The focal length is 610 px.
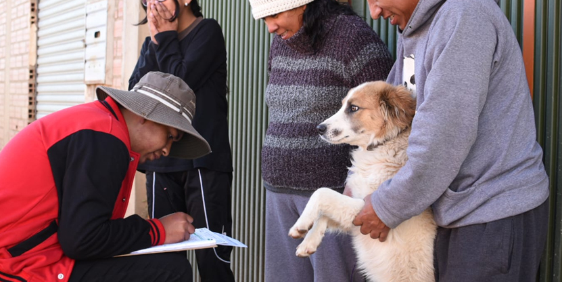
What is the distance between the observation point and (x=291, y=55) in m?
2.75

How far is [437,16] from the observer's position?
6.03 feet

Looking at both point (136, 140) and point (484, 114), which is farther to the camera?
point (136, 140)

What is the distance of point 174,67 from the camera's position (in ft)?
10.6

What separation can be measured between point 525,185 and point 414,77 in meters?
0.59

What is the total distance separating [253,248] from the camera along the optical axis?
4.14m

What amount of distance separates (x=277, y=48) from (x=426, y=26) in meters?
0.96

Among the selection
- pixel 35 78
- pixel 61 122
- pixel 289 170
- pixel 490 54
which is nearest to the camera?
pixel 490 54

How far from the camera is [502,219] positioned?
173 centimetres

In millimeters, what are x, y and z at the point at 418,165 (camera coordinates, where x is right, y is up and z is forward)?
(387, -70, 1763)

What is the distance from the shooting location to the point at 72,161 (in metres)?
1.99

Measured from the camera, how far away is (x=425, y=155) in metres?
1.74

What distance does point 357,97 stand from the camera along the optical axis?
239 centimetres

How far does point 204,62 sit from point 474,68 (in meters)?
1.83

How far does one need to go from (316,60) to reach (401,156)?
583 millimetres

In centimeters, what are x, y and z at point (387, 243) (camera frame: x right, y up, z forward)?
(37, -36, 220)

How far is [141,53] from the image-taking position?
140 inches

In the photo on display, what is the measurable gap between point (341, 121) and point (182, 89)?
644 mm

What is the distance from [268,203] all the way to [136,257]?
895mm

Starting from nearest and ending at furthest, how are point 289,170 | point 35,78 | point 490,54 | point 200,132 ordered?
point 490,54, point 289,170, point 200,132, point 35,78

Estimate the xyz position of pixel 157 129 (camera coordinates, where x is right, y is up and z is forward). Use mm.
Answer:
(-476, 45, 2334)

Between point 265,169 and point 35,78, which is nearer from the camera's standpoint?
point 265,169

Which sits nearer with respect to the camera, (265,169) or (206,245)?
(206,245)
